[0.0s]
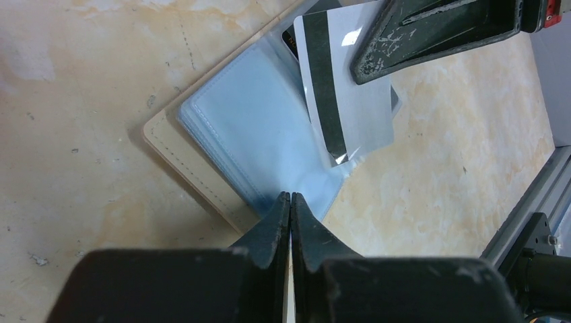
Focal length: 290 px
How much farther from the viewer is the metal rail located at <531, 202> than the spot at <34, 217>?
26.8 centimetres.
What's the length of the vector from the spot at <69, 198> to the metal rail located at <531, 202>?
47.4 centimetres.
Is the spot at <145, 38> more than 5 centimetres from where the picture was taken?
Yes.
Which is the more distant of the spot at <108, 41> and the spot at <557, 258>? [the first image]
The spot at <557, 258>.
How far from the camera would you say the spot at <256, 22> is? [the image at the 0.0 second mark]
16.0 centimetres.
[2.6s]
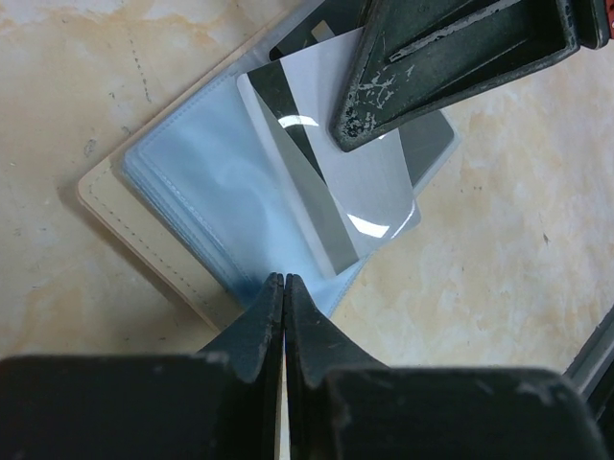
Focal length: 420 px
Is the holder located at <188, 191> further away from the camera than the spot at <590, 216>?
No.
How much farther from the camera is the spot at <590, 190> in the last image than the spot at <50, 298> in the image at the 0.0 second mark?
22.6 centimetres.
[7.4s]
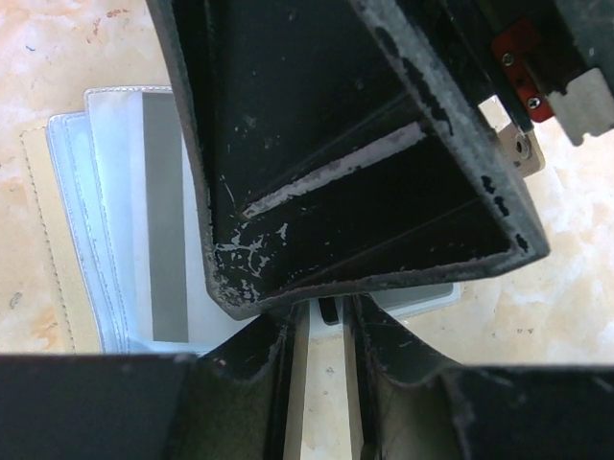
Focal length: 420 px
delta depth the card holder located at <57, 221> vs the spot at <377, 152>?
9.2 centimetres.
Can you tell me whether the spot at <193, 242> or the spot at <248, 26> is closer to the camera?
The spot at <248, 26>.
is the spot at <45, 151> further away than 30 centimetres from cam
No.
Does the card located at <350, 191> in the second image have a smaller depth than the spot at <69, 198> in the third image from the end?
No.
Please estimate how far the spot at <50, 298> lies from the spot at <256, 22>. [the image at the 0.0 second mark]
15.4 centimetres.
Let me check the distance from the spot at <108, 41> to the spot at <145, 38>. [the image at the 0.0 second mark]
1.5 centimetres.
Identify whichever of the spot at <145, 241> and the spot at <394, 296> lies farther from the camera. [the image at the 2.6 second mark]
The spot at <394, 296>.
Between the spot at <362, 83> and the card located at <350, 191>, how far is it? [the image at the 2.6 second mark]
4.1 centimetres.
